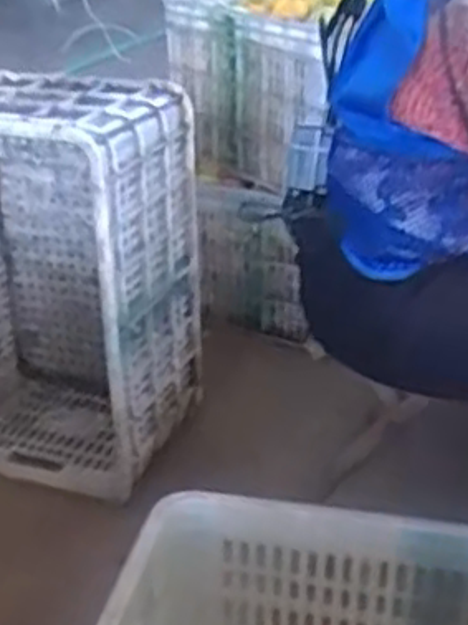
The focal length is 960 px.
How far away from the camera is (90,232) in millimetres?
1435

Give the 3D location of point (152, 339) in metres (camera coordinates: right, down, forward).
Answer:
(-0.112, 0.038, 1.324)

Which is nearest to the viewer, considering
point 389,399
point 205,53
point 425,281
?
point 425,281

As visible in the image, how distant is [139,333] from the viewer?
1.282m

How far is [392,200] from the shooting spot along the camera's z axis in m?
1.032

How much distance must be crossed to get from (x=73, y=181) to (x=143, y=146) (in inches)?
9.28

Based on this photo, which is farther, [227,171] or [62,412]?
[227,171]

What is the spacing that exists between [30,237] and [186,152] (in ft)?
0.999

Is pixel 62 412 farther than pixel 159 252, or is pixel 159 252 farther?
pixel 62 412

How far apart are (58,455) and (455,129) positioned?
74.0 centimetres

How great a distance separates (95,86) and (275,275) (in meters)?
0.500

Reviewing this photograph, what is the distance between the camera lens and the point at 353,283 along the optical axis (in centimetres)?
110.7

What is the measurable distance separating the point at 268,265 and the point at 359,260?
57.4 centimetres

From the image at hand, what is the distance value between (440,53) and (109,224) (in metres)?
0.416

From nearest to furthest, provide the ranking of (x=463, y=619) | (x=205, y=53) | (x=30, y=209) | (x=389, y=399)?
(x=463, y=619), (x=389, y=399), (x=30, y=209), (x=205, y=53)

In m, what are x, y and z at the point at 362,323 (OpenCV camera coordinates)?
(0.149, 0.014, 1.135)

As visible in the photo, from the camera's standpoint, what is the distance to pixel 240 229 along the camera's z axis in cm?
165.6

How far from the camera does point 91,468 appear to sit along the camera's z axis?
1338 mm

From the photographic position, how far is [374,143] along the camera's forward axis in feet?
3.405

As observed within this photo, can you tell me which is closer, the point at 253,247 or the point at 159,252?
the point at 159,252

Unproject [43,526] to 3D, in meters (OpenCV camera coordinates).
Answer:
(-0.269, 0.301, 1.319)

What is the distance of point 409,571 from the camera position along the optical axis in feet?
2.811

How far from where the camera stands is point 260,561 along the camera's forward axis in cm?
89.3
